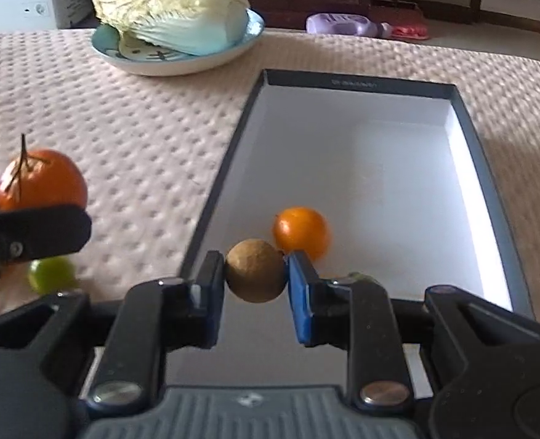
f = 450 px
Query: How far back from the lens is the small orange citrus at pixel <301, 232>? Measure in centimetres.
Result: ~25.5 cm
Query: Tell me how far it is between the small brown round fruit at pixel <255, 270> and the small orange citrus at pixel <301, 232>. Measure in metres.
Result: ~0.119 m
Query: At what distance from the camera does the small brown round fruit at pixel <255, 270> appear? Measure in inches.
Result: ~5.5 in
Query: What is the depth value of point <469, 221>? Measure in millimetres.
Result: ~299 mm
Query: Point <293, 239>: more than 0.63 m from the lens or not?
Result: nope
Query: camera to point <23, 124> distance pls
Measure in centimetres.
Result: ~39.3 cm
